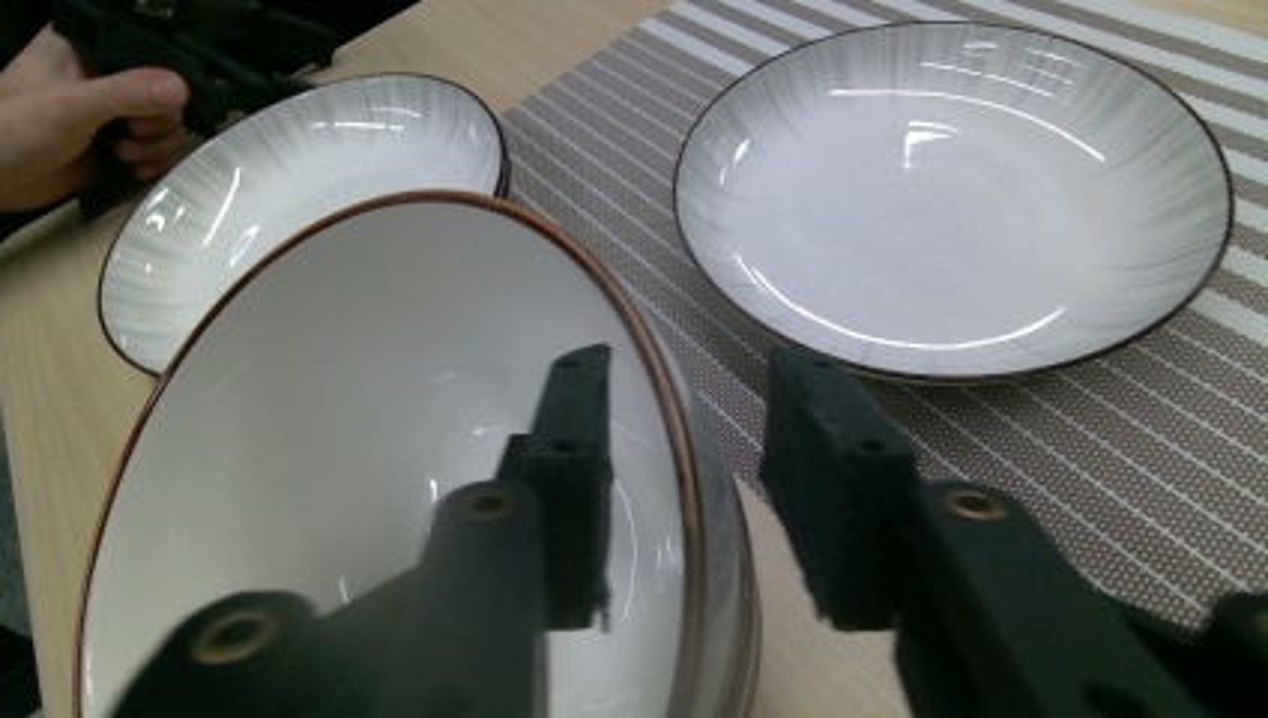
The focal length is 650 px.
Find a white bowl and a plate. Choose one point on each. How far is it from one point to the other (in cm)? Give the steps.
White bowl: at (375, 136), depth ≈ 33.0 cm
Plate: at (952, 195), depth ≈ 26.1 cm
Difference across the image ≈ 26.5 cm
Depth difference = 33.0 - 26.1 = 6.9 cm
Straight-line distance = √(difference across the image² + depth difference²) = √(26.5² + 6.9²) = 27.4 cm
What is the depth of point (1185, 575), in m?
0.175
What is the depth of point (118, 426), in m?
0.282
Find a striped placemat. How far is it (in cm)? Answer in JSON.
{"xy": [1119, 441], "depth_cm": 19.8}
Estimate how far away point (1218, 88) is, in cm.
26.8
